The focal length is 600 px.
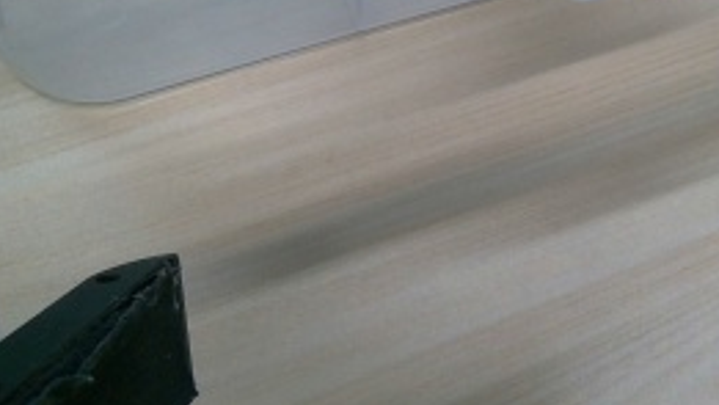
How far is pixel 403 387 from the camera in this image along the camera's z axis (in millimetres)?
142

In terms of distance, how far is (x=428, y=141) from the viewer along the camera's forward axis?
0.163 meters

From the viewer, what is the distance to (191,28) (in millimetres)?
175

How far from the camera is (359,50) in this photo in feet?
0.565

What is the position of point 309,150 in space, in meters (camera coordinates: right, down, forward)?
(-0.013, -0.014, 0.163)

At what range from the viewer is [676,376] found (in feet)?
0.458

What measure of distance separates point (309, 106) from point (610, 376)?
106 mm

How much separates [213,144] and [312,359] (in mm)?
63

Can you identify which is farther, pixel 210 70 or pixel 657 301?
pixel 210 70

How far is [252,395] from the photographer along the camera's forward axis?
0.143 meters

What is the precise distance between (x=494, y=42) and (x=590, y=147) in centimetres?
4.1

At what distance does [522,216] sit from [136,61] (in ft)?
0.368

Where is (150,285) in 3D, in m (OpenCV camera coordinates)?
(-0.028, 0.012, 0.085)

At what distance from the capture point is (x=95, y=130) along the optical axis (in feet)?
0.548

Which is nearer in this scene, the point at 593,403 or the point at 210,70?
the point at 593,403

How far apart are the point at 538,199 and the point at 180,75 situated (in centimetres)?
10.2

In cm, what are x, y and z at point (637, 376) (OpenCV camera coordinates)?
(6.9, 4.3, 14.0)

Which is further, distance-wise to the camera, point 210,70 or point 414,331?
point 210,70

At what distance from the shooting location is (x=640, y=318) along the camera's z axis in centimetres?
14.5

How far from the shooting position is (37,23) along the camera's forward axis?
0.579 ft

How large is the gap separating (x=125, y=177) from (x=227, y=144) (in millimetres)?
27
